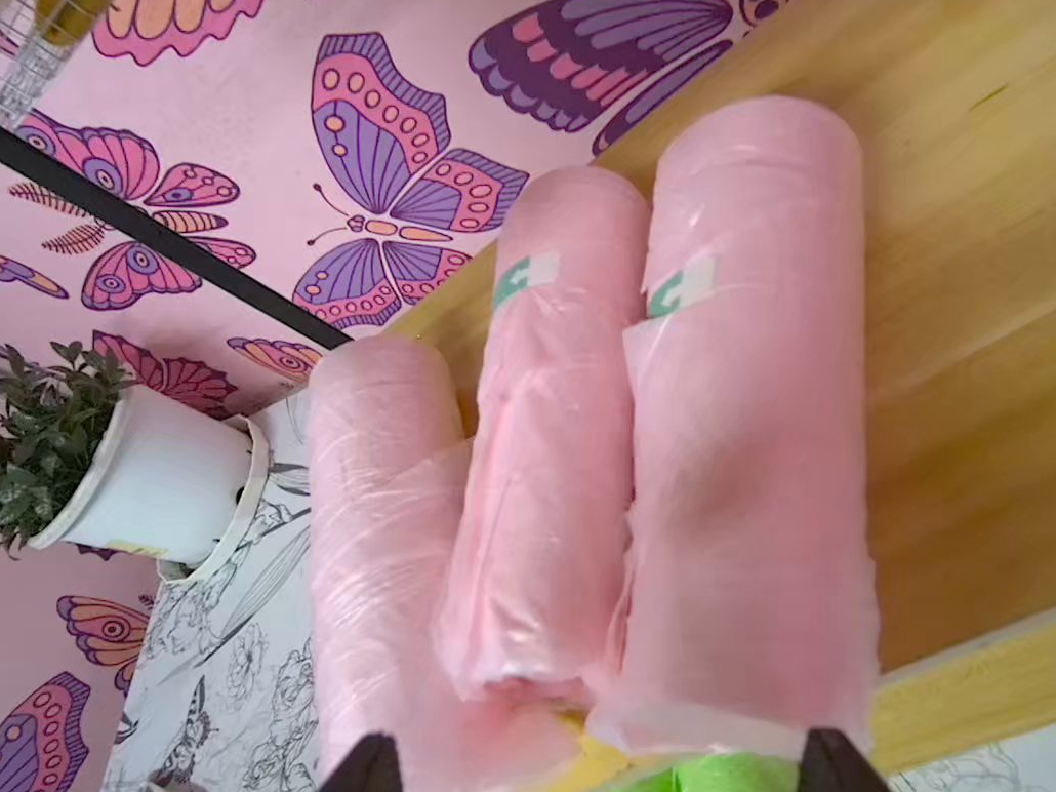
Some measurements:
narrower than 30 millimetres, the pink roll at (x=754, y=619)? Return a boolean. False
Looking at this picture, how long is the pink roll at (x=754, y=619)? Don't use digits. One hundred thirty-nine millimetres
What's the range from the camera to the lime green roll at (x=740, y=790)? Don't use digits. Two hundred sixty-two millimetres
